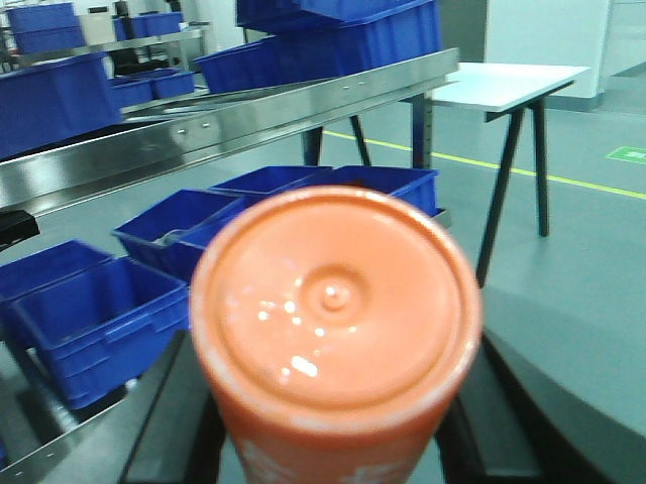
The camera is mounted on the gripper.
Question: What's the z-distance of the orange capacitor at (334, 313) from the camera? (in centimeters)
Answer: 8 cm, roughly.

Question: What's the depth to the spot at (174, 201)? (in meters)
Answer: Somewhere near 1.80 m.

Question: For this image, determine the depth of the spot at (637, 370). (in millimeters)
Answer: About 1780 mm from the camera.

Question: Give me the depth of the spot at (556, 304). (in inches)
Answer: 86 in, roughly.

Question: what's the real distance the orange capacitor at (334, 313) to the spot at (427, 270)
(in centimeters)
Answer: Close to 2 cm.

